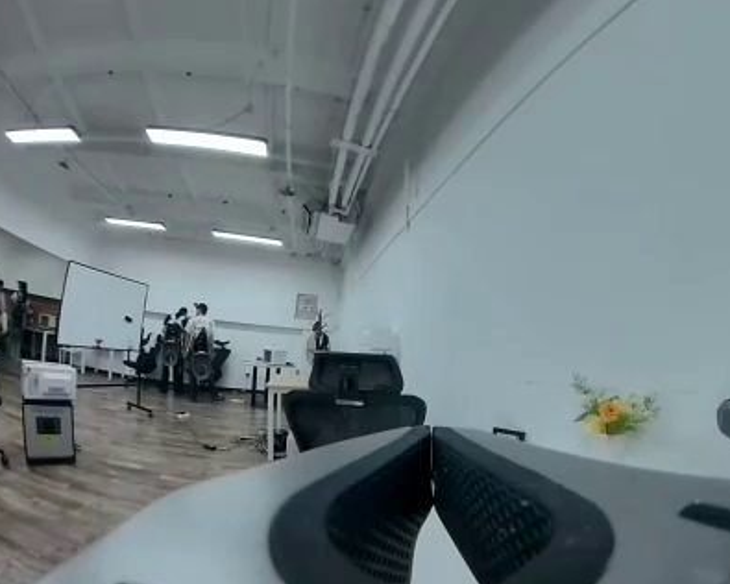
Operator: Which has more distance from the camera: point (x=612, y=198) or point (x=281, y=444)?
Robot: Point (x=281, y=444).
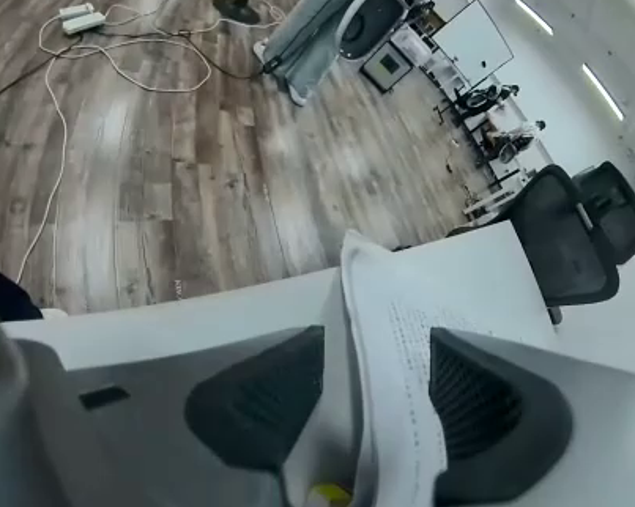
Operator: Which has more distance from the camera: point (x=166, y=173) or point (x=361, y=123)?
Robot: Point (x=361, y=123).
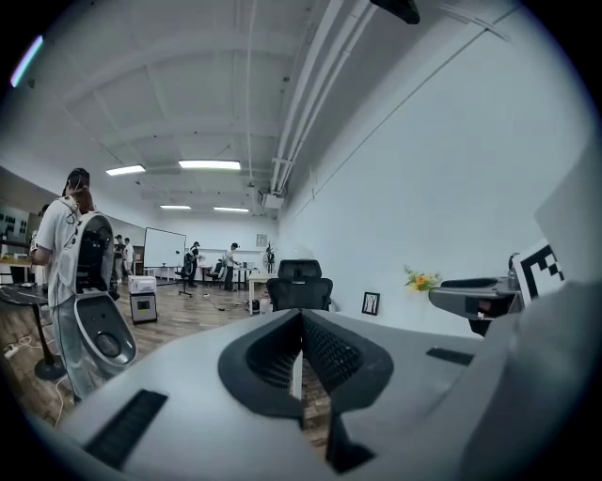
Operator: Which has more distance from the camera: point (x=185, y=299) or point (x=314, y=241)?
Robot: Point (x=185, y=299).
